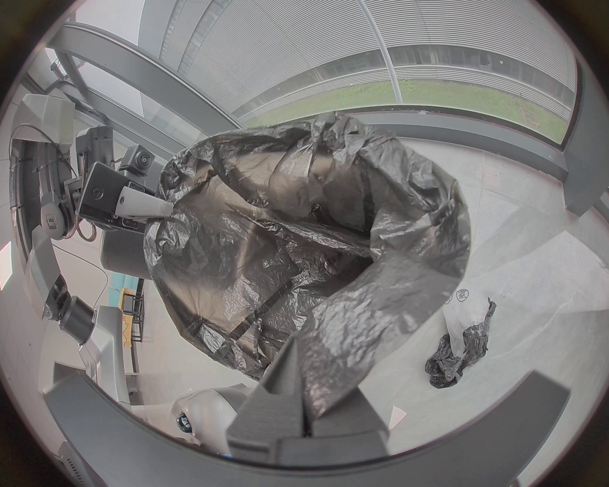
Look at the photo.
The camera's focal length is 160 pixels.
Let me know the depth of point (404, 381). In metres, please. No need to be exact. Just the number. 0.23
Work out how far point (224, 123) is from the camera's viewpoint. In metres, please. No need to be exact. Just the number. 0.77
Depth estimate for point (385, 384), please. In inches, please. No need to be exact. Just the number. 10
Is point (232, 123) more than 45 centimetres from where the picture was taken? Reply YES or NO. YES
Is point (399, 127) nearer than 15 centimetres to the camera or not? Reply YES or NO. NO
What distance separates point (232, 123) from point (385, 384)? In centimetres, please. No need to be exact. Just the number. 129
